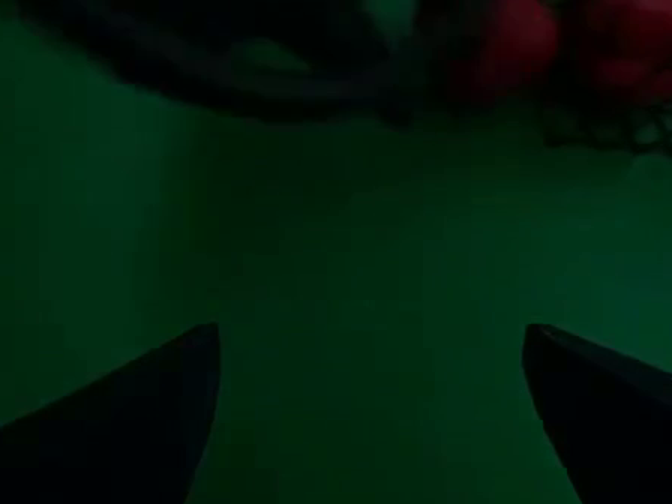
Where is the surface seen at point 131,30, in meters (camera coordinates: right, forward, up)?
(-0.046, 0.110, 0.050)

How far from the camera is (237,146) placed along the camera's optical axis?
218mm

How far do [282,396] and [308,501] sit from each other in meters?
0.035

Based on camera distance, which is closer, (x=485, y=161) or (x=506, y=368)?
(x=506, y=368)

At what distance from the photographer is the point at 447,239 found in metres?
0.219

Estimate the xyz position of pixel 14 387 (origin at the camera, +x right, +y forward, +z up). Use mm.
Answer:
(-105, 156, -44)

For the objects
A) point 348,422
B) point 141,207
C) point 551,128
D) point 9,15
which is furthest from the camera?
point 551,128

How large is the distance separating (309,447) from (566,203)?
17.2cm

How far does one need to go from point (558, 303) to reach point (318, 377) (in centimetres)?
11.3

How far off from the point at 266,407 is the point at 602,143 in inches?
8.95

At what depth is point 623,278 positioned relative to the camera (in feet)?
0.754

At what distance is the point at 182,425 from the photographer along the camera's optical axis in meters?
0.084

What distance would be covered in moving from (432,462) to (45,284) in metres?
0.154

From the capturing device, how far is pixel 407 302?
0.201 meters

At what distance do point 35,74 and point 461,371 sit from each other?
223mm

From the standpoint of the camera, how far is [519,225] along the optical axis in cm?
23.1

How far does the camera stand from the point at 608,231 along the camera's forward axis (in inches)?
9.49

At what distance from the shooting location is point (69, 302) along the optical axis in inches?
6.79

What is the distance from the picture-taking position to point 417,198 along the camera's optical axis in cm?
22.6

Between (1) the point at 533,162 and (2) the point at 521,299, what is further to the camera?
(1) the point at 533,162

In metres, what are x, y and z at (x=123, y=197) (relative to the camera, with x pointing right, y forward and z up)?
(-0.086, 0.196, 0.022)

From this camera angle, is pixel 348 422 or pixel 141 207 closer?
pixel 348 422

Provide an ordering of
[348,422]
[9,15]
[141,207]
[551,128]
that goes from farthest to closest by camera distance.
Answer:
[551,128] → [9,15] → [141,207] → [348,422]
